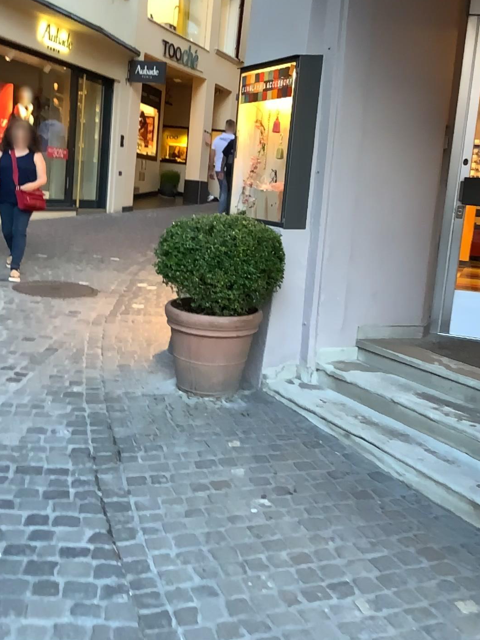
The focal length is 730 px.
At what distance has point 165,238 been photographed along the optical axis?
399 cm

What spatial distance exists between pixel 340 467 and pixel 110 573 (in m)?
1.30

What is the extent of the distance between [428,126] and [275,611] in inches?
126

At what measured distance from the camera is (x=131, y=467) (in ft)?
10.2

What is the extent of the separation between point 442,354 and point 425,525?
5.13ft

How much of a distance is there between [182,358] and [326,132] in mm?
1498

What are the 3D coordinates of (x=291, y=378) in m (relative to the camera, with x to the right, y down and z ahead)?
(0.30, 0.34, 4.23)

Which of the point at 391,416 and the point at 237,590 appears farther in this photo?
the point at 391,416

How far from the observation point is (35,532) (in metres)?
2.53

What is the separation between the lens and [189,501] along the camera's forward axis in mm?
2874

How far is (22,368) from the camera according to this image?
4.22 metres

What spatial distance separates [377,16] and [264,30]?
72 centimetres

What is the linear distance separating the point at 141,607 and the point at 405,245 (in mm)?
2951

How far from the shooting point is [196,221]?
4.00 metres

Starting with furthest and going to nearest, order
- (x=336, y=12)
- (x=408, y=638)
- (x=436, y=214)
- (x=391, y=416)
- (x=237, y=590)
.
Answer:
(x=436, y=214) → (x=336, y=12) → (x=391, y=416) → (x=237, y=590) → (x=408, y=638)

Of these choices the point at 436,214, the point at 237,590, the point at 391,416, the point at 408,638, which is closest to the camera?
the point at 408,638

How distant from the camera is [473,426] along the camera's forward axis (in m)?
3.33

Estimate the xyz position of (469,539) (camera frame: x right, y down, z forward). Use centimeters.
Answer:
(86, 82, 274)

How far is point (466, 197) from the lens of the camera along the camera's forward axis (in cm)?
471

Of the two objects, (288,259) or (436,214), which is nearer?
(288,259)

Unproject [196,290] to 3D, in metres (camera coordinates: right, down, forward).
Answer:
(-0.23, -0.16, 3.91)

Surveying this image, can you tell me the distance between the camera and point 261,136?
4443mm
